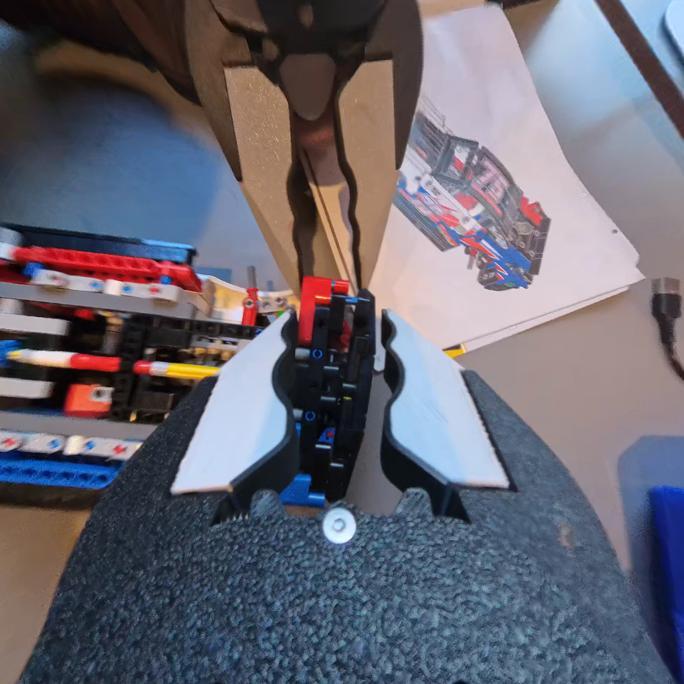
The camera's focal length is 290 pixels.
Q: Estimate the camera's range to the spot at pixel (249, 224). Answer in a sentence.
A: The range from the camera to the spot at pixel (249, 224) is 228 mm.
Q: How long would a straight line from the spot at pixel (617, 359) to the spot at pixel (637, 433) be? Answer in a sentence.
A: A string stretched from the spot at pixel (617, 359) to the spot at pixel (637, 433) would measure 49 mm.
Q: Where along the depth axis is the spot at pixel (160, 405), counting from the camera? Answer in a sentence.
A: From the lens, the spot at pixel (160, 405) is about 148 mm away.
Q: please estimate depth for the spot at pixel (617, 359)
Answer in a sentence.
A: In camera coordinates, the spot at pixel (617, 359) has a depth of 198 mm.
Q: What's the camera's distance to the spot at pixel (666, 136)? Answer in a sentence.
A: The camera sees the spot at pixel (666, 136) at a depth of 226 mm.
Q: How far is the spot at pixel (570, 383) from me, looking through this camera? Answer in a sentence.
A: The spot at pixel (570, 383) is at a depth of 196 mm.
